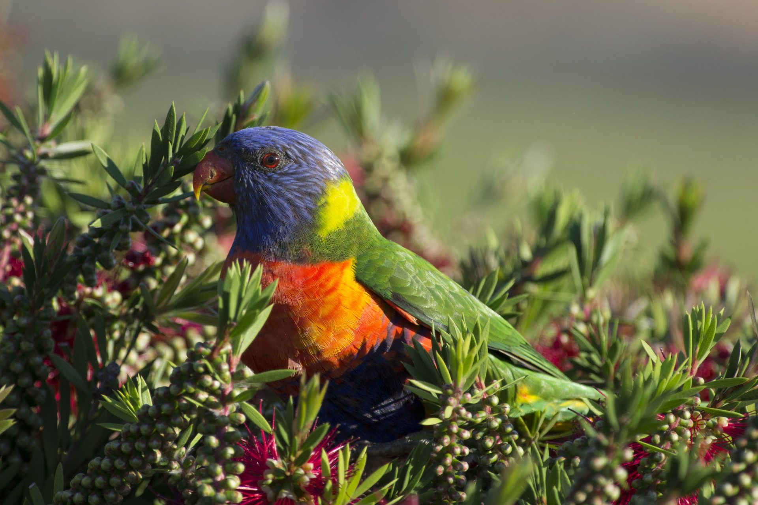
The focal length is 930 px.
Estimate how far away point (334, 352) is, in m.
0.33
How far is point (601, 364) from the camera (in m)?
0.33
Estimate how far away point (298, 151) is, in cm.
36.5
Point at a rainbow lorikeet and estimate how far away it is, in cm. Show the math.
Location: (351, 287)
Edges: (208, 154), (530, 411)
Size in the image = √((530 − 208)² + (411 − 154)²) = 412 px
Real size ≈ 15.5 cm
Distance = focal length × real size ÷ size in the image = 930 × 15.5 ÷ 412 = 35.0 cm
